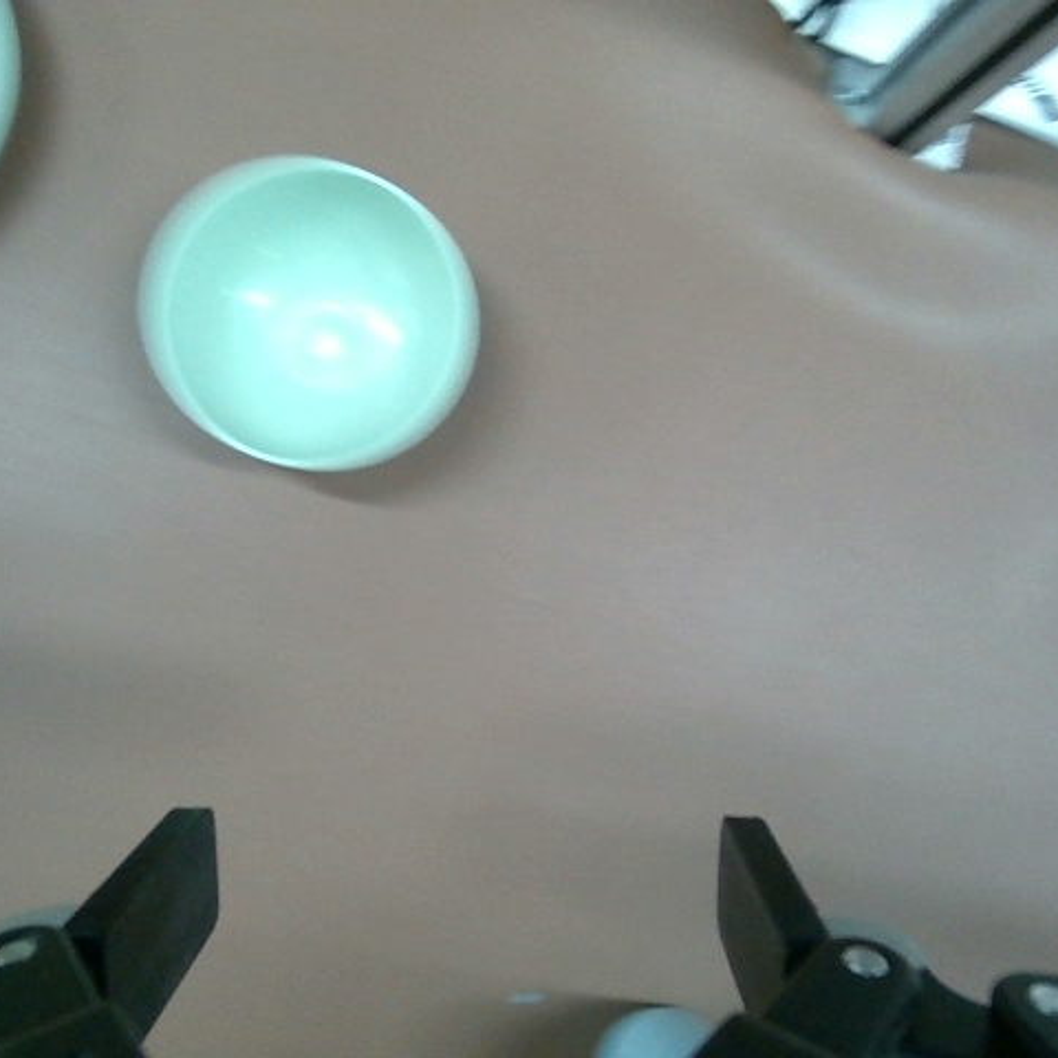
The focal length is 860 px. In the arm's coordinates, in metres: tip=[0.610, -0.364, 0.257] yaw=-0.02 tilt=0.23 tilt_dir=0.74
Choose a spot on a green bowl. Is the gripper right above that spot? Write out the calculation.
Green bowl: pixel (307, 298)
Where the gripper would land: (416, 701)
Offset right in the picture ≈ -0.052 m
Offset up in the picture ≈ 0.196 m
Picture right, in the arm's axes = (cos(yaw), sin(yaw)) = (cos(-0.02), sin(-0.02)) = (1.000, -0.020)
Picture up, in the arm's axes = (-sin(yaw), cos(yaw)) = (0.020, 1.000)
Move = offset right · picture right + offset up · picture up = -0.052 · (1.000, -0.020) + 0.196 · (0.020, 1.000) = (-0.048, 0.197) m
Goal = tip + move = (0.610, -0.364) + (-0.048, 0.197) = (0.562, -0.167) m
Length of the move = √((-0.048)² + 0.197²) = 0.203 m
Lined up (within 0.02 m)? 0.203 ≥ 0.02, so no
